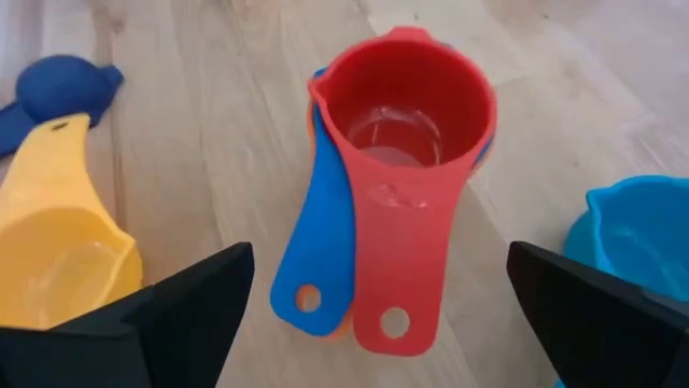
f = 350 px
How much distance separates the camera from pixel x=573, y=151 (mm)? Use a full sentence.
From the viewpoint of this photo, pixel x=573, y=151 is 207 mm away.
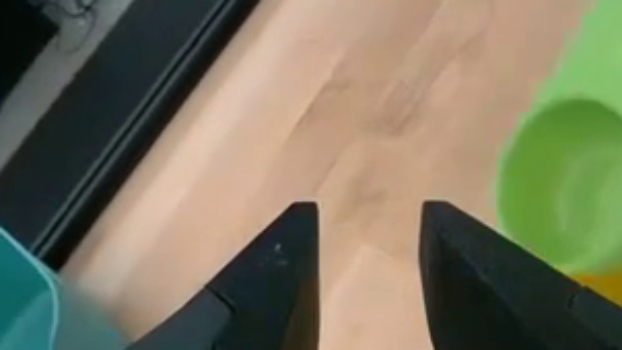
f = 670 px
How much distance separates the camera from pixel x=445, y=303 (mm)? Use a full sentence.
From the viewpoint of this photo, pixel x=445, y=303 is 92 mm away.
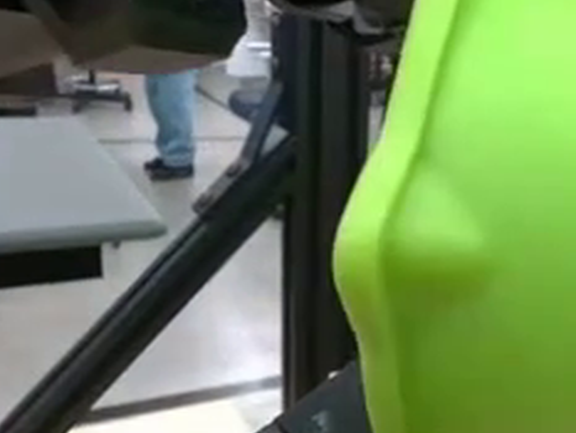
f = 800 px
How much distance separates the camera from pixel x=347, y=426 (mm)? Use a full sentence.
From the viewpoint of this photo, pixel x=347, y=426 is 75 mm away.
